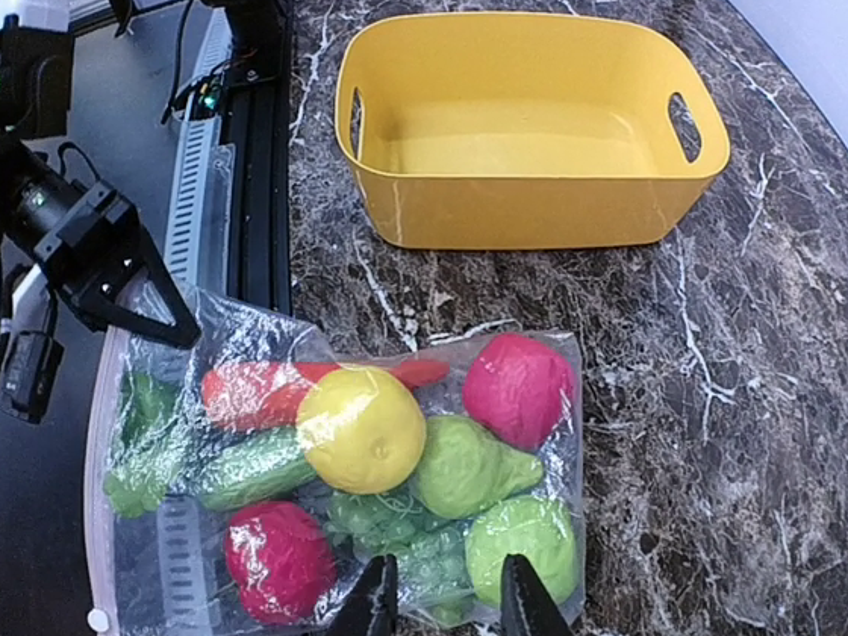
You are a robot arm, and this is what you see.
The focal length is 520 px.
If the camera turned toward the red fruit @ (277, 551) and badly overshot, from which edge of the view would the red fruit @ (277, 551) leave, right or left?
right
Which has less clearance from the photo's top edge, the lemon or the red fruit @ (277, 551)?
the lemon
